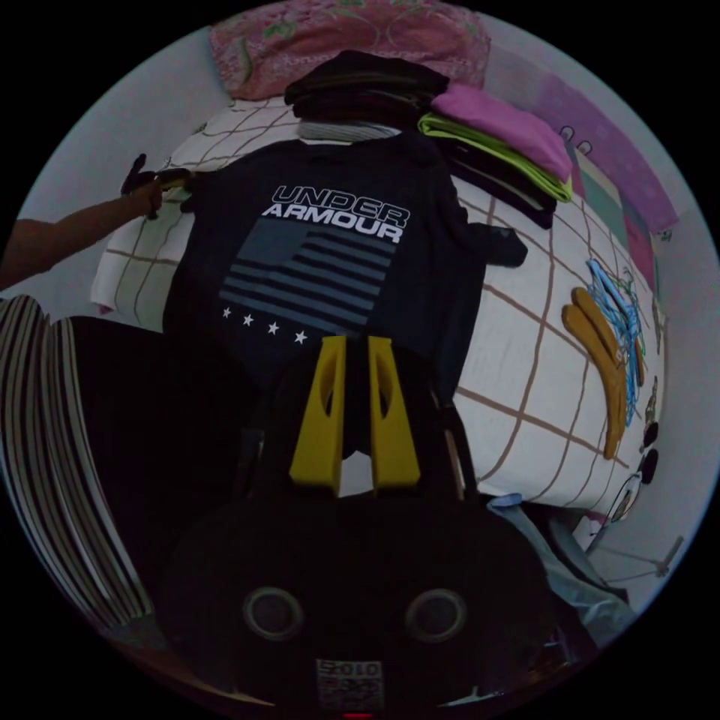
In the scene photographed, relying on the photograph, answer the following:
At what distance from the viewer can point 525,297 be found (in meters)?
0.427

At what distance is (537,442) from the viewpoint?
1.333ft

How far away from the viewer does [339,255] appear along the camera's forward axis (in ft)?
1.440

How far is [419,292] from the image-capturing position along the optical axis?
43.2 cm

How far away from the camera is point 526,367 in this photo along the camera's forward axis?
41.9 centimetres

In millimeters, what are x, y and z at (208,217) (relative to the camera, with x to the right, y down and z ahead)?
(-451, -452, 448)

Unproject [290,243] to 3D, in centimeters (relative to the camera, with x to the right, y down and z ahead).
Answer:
(-15.9, -29.4, 44.0)

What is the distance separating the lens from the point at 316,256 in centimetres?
43.9

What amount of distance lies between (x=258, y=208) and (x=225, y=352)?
1.320 ft

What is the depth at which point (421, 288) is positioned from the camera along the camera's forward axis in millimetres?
432

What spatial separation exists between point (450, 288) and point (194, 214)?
0.815m

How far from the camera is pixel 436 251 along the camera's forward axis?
1.409 ft

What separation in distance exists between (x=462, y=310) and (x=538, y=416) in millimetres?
341

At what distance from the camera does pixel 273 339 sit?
0.436 metres

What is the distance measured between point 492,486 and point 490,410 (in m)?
0.222

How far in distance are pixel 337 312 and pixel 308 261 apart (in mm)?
142

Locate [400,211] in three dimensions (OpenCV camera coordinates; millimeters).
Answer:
(109, -386, 435)

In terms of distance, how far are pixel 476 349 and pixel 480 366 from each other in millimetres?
38
